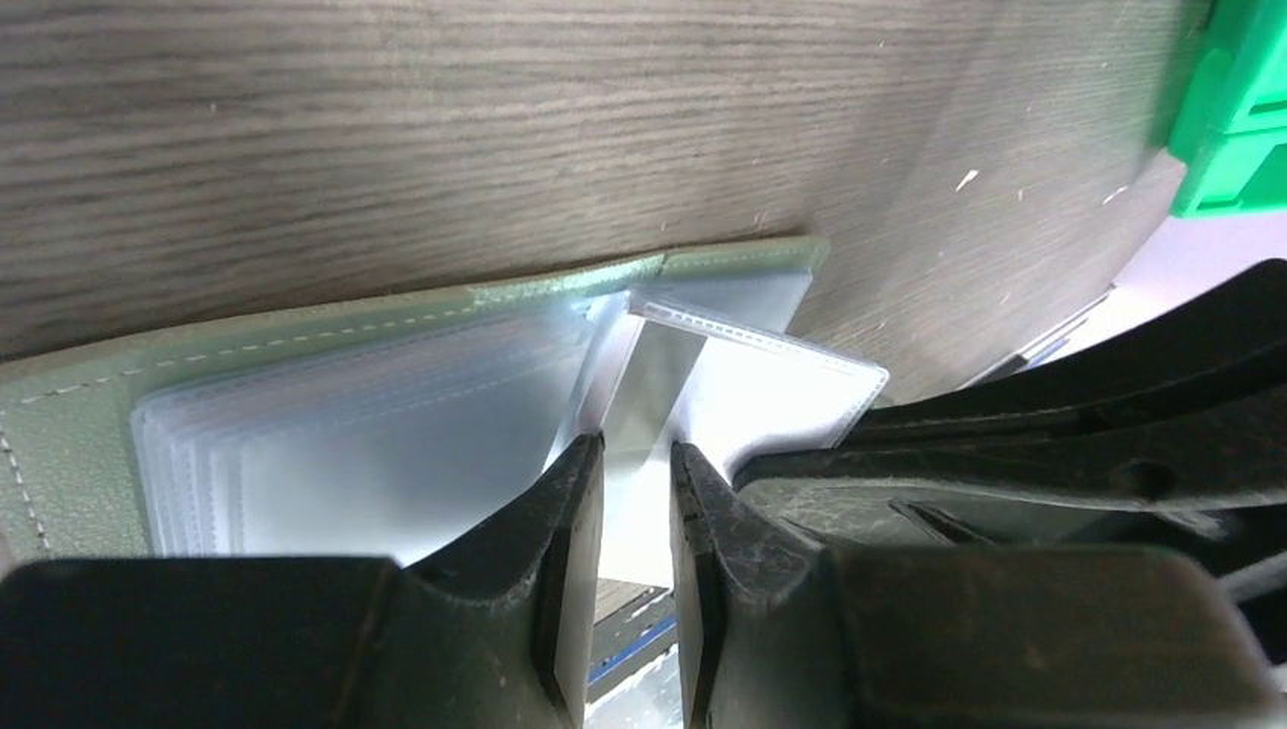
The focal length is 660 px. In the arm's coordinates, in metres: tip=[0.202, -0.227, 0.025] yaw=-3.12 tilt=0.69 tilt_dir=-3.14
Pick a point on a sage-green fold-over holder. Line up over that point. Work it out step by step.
Sage-green fold-over holder: pixel (73, 512)
Spot straight below the gripper: (632, 447)
Gap right in the image ≈ -0.082 m
Gap up in the image ≈ 0.051 m (as if seen from straight overhead; perspective puts the point's pixel below the landing spot)
Image right, in the arm's axes = (cos(yaw), sin(yaw)) = (cos(-3.12), sin(-3.12)) = (-1.000, -0.022)
Image up, in the arm's axes = (-sin(yaw), cos(yaw)) = (0.022, -1.000)
Move = gap right × image right + gap up × image up = -0.082 × (-1.000, -0.022) + 0.051 × (0.022, -1.000) = (0.083, -0.049) m
New position = tip + move = (0.202, -0.227) + (0.083, -0.049) = (0.285, -0.276) m
Length of the move = √(0.083² + (-0.049)²) = 0.096 m
Lined up before the move (within 0.02 m)? 0.096 ≥ 0.02, so no
